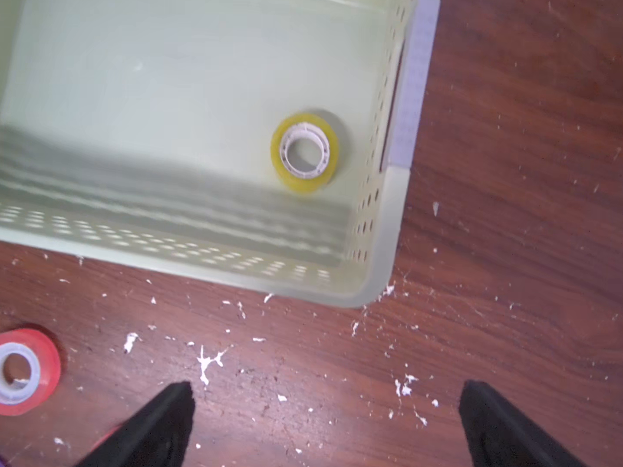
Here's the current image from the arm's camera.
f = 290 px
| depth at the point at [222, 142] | 23cm |
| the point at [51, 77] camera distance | 23cm |
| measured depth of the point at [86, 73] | 23cm |
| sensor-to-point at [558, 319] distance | 22cm |
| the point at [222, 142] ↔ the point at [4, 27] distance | 18cm |
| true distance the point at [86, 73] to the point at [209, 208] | 14cm |
